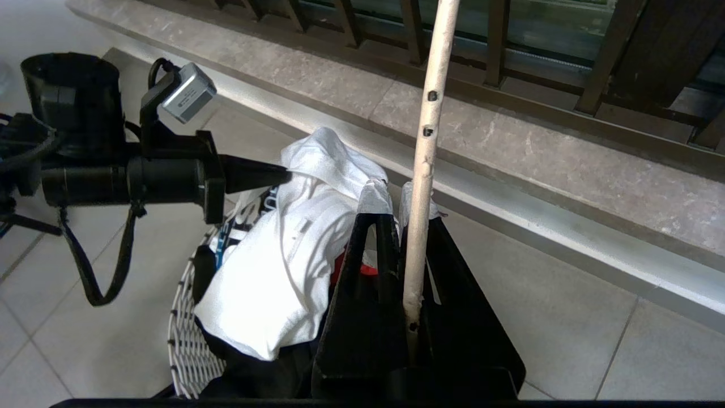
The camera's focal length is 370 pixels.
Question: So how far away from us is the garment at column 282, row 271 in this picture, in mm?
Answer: 389 millimetres

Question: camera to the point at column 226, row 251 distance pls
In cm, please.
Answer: 42.9 centimetres

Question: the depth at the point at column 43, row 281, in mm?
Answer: 1087 millimetres

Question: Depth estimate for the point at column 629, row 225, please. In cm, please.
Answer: 46.9 centimetres

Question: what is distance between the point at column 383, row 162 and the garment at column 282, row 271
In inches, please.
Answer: 19.3 inches

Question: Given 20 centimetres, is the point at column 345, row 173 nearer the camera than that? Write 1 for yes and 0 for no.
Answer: 0

